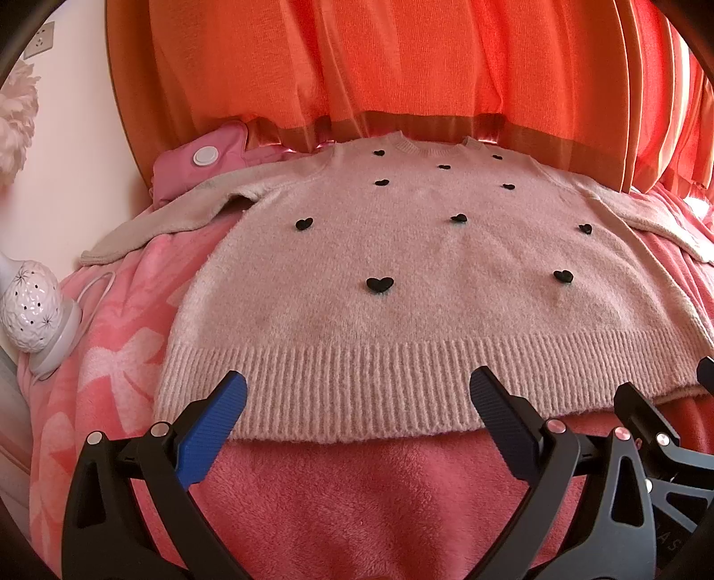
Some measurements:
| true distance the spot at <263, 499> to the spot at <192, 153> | 575 mm |
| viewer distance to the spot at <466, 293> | 198 mm |
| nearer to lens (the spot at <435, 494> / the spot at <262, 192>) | the spot at <435, 494> |
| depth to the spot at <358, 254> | 246 mm |
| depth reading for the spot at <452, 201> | 310 mm |
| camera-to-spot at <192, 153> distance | 426 mm |
